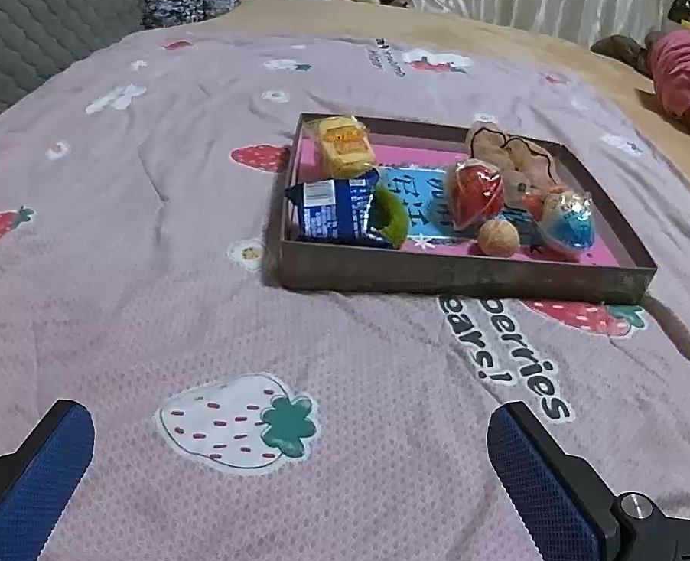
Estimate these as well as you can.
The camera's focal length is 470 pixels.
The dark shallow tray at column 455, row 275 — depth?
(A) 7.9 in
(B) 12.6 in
B
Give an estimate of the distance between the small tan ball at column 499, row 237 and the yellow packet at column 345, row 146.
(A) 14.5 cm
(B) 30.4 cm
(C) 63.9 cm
A
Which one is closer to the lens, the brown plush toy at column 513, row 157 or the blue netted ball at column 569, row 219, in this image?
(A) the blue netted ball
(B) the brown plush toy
A
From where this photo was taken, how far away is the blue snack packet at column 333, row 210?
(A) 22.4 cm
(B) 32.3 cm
B
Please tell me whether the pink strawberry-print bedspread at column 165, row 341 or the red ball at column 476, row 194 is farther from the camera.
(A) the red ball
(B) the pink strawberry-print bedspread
A
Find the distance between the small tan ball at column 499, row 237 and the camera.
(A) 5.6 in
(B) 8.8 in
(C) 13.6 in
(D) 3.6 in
C
